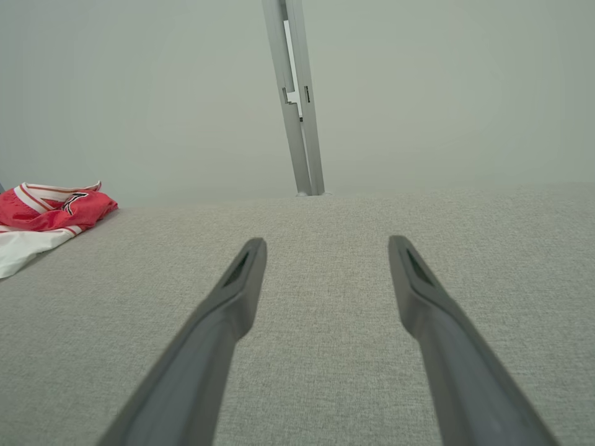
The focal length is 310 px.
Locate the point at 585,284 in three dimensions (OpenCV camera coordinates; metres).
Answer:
(0.245, 0.052, 0.240)

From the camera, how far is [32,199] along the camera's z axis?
46.5cm

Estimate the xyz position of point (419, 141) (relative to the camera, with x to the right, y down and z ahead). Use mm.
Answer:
(285, -190, 697)

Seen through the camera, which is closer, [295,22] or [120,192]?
[295,22]

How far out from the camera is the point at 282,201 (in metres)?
0.479

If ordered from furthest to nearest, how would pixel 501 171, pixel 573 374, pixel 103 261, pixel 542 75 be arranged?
1. pixel 501 171
2. pixel 542 75
3. pixel 103 261
4. pixel 573 374

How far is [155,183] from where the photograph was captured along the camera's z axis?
0.911 m

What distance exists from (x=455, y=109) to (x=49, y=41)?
3.237 feet

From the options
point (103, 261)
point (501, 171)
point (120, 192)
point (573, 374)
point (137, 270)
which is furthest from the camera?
point (120, 192)

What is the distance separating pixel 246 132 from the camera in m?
0.782

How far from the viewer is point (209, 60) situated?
712mm

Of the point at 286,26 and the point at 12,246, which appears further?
the point at 286,26

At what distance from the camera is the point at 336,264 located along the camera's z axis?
0.308 m

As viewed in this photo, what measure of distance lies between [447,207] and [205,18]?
64.7 centimetres

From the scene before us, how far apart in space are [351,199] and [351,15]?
1.354 ft

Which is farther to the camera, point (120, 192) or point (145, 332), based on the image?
point (120, 192)

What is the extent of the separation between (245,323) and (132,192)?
987 millimetres

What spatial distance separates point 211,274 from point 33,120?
923 mm

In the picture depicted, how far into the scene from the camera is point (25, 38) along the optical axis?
768 mm

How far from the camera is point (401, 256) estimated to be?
9.6 cm

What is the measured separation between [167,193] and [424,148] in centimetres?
71.8

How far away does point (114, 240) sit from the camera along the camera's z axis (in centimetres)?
44.5

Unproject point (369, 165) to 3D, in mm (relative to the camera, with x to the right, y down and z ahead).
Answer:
(179, -143, 748)
